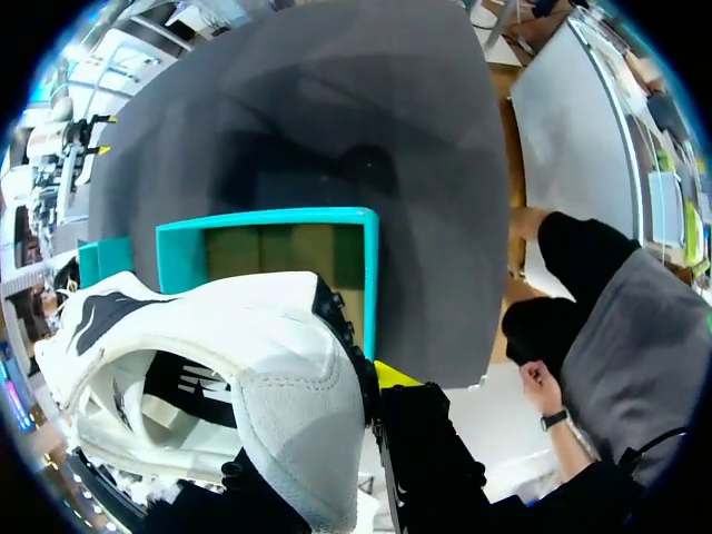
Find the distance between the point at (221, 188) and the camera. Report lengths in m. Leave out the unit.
0.416
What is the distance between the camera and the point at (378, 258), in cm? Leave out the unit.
39.3
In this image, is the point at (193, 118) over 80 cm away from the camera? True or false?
false
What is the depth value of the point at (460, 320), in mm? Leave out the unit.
390
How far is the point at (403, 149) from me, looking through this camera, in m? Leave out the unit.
0.354
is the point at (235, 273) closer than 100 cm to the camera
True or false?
true
